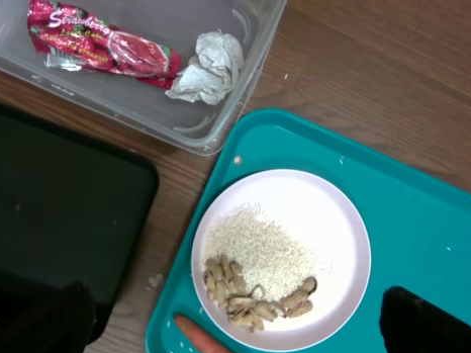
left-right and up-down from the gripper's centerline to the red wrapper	Left: 144 millimetres, then up: 54 millimetres.
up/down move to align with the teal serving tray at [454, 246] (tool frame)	Down: 157 millimetres.
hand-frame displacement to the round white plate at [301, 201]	Right: 68 millimetres, then down: 101 millimetres, then forward: 237 millimetres.
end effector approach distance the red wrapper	264 millimetres.
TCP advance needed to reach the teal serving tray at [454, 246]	234 millimetres.
